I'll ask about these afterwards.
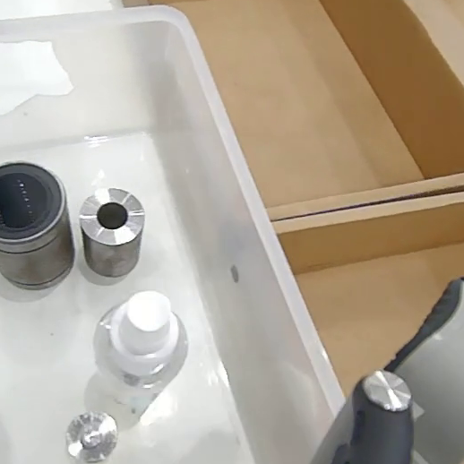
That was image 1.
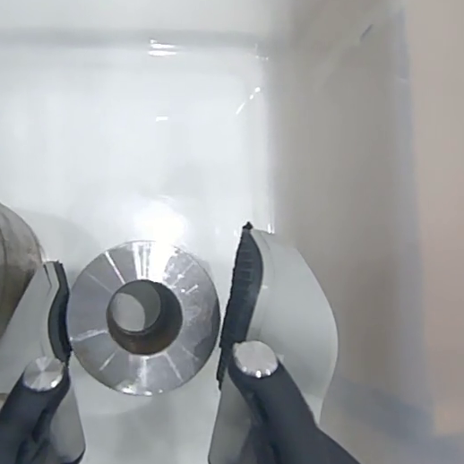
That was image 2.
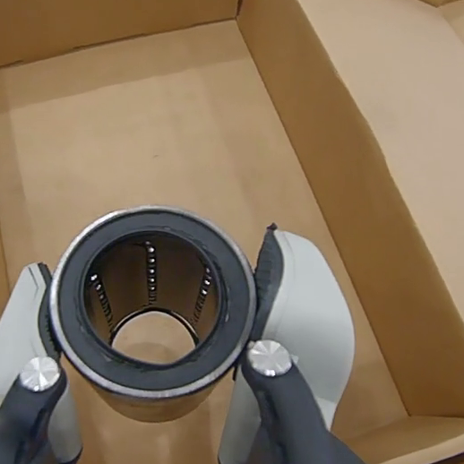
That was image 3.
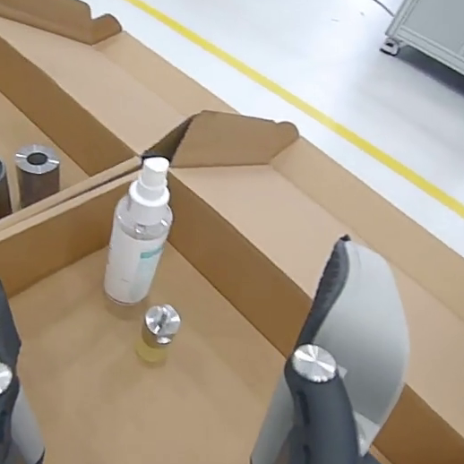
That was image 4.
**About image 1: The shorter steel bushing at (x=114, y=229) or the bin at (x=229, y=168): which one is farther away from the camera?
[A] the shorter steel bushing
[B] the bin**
A

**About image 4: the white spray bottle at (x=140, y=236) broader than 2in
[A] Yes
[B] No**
B

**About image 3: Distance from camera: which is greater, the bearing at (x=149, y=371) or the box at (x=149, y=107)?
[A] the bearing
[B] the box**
B

